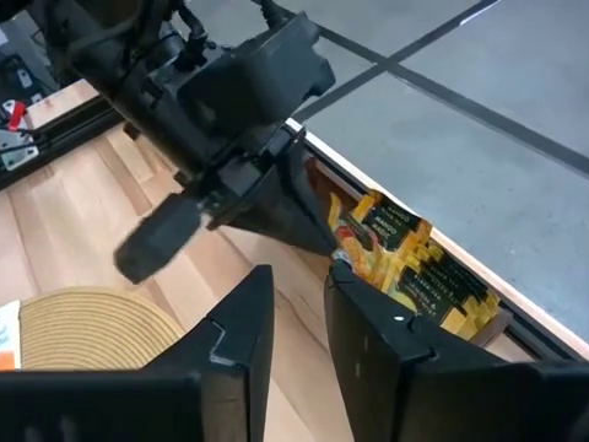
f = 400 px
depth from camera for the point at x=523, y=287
123 centimetres
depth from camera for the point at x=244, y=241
45 centimetres
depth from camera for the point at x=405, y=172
157 centimetres
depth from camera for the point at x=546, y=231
134 centimetres
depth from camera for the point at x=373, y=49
207 centimetres
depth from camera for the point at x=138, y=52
20 centimetres
